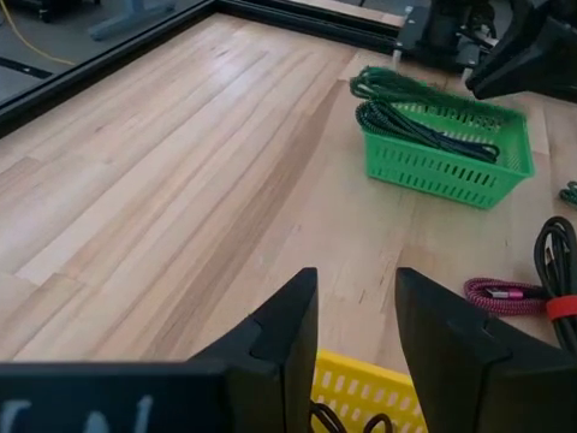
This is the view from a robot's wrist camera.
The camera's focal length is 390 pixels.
So how far away from us is pixel (91, 359) in this picture?
=> about 24.7 centimeters
Pixel (343, 149) is how far from pixel (506, 343)?
=> about 36.4 centimeters
How far does pixel (91, 359) sit from pixel (144, 125)?
=> about 25.3 centimeters
I want to know how far pixel (506, 343) is from the camera.
=> about 6.0 centimeters
